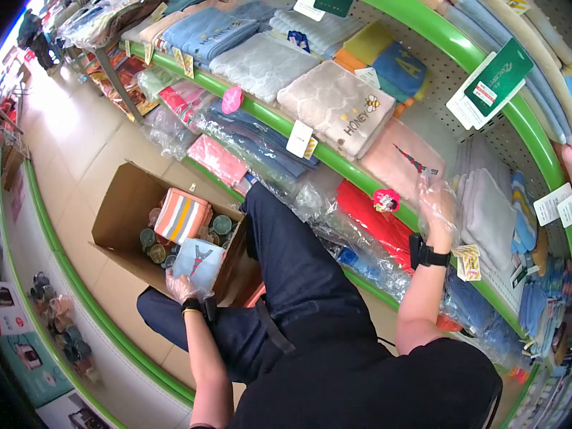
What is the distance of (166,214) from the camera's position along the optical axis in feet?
2.485

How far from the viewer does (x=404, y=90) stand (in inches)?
13.37

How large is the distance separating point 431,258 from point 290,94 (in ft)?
1.234

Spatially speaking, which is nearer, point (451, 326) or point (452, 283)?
point (452, 283)

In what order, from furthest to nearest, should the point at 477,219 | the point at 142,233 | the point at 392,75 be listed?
the point at 142,233 → the point at 392,75 → the point at 477,219

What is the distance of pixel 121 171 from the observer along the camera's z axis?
1.987ft

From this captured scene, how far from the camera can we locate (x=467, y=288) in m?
0.578

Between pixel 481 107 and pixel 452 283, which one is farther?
pixel 452 283

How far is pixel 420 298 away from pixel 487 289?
355mm

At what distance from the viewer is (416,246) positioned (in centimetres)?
36.4

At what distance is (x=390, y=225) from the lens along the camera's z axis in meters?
0.604

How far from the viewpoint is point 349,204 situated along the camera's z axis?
2.074ft

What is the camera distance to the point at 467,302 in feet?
1.903

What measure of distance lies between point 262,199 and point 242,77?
329mm

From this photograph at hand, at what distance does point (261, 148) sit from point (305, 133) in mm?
239

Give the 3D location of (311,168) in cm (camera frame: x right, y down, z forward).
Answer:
(7.2, -13.2, 62.7)

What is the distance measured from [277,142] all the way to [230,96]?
233 millimetres

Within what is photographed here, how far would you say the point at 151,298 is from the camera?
0.533m

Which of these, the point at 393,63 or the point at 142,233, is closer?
the point at 393,63

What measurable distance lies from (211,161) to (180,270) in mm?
466

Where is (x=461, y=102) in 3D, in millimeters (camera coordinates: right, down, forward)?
(163, -105, 137)

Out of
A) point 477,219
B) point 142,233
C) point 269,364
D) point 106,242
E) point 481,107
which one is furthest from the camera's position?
point 142,233

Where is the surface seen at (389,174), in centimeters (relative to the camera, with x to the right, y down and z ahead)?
(19.2, -7.4, 37.6)
